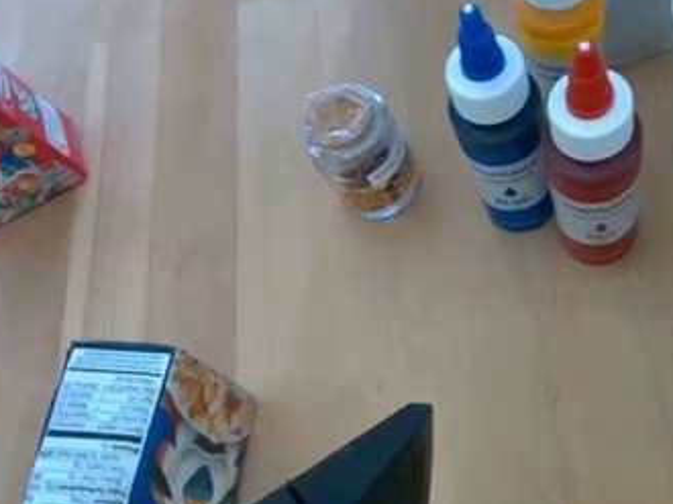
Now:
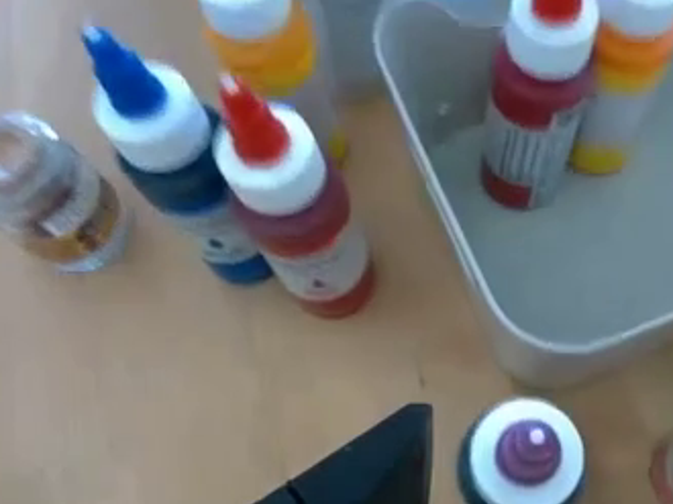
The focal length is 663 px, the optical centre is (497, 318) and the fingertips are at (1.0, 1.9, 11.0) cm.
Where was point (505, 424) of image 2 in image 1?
out of view
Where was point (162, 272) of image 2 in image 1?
[445, 219]
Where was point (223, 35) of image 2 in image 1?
[536, 6]
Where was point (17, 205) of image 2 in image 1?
[349, 159]
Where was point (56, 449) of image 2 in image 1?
[368, 366]
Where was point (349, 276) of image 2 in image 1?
[627, 222]
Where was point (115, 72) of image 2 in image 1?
[475, 39]
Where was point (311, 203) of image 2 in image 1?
[619, 151]
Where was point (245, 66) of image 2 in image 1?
[551, 33]
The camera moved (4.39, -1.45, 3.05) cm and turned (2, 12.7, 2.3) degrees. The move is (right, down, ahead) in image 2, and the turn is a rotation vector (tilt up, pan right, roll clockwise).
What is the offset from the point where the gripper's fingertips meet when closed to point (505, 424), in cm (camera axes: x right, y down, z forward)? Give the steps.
Same point in image 1: out of view, so can't triangulate
Depth ~ 15.7 cm
Right of the camera = (x - centre x) * depth / focal length = (505 - 497) * 15.7 / 663 = 0.2 cm
Down from the camera = (y - centre y) * depth / focal length = (424 - 318) * 15.7 / 663 = 2.5 cm
From the fingertips = (right, down, depth) - fingertips = (0.2, 2.5, 15.7) - (1.0, 1.9, 11.0) = (-0.8, 0.6, 4.7) cm
Between the fingers? no
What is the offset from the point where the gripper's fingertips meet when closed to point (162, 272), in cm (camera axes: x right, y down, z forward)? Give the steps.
Same point in image 1: (445, 219)
Lens distortion: small
With the camera's turn undone = (445, 219) rotated by (-2, -12.7, -2.3) degrees = (289, 244)
Shift in x = 289 - 162 = 127 px
Pixels from centre = 289 - 497 = -208 px
Depth = (focal length * move right - pixels from centre * move ahead) / shift = (663 * 4.39 - (-208) * 3.05) / 127 = (2910.57 - (-634.4)) / 127 = 3544.97 / 127 = 27.9 cm
Right of the camera = (x - centre x) * depth / focal length = (162 - 497) * 27.9 / 663 = -14.1 cm
Down from the camera = (y - centre y) * depth / focal length = (272 - 318) * 27.9 / 663 = -1.9 cm
From the fingertips = (right, down, depth) - fingertips = (-14.1, -1.9, 27.9) - (1.0, 1.9, 11.0) = (-15.1, -3.8, 16.9) cm
Between the fingers? no
